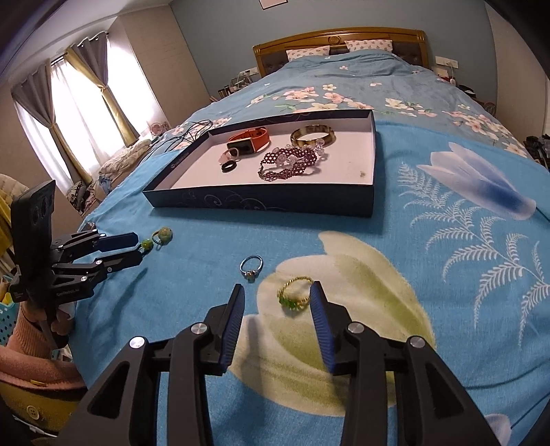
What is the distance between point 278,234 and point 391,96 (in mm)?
864

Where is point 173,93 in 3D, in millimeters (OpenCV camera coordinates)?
(-1263, -1786, 1924)

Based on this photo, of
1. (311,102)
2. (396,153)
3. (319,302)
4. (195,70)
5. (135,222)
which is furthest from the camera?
(195,70)

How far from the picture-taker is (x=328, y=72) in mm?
1025

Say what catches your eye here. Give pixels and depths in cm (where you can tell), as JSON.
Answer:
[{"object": "tray", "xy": [261, 201], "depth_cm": 18.7}, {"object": "silver ring", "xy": [251, 269]}, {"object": "gold ring", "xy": [295, 297]}]

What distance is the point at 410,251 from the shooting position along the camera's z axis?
127 mm

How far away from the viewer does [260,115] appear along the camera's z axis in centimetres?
55.1

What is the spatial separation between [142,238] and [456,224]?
341 millimetres

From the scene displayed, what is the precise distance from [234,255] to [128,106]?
279.9cm

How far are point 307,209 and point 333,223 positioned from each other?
26mm

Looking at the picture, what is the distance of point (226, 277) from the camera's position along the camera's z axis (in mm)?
161

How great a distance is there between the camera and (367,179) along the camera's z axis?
0.609 feet

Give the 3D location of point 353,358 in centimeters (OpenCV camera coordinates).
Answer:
(2.8, 4.3, 6.3)

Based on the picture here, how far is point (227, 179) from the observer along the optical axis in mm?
260

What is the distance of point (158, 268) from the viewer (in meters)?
0.191

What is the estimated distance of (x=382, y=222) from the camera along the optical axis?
151 millimetres

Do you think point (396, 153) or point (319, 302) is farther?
point (396, 153)

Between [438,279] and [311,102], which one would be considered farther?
[311,102]
